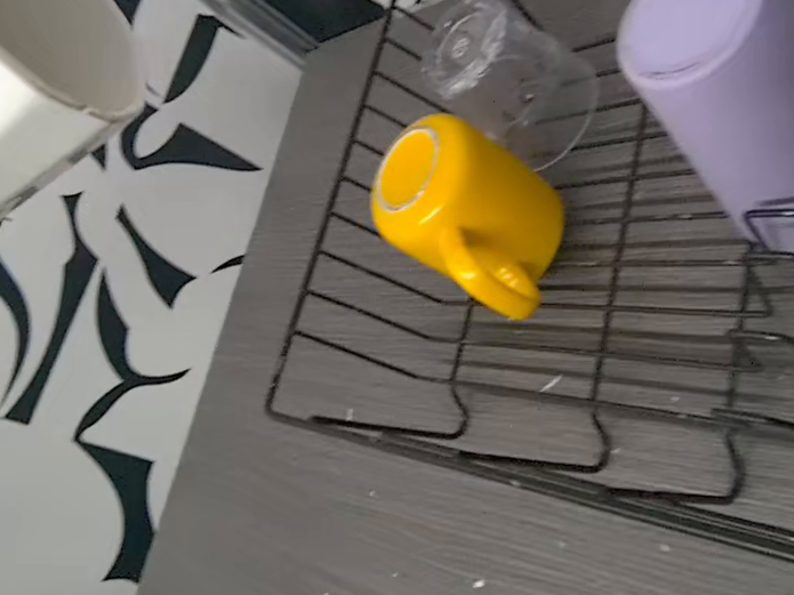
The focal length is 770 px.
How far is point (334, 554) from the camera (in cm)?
54.5
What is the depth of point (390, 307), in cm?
60.2
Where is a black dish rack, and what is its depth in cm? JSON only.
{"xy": [702, 395], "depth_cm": 39.7}
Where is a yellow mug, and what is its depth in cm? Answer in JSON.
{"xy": [466, 209], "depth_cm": 42.4}
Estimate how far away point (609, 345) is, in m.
0.45
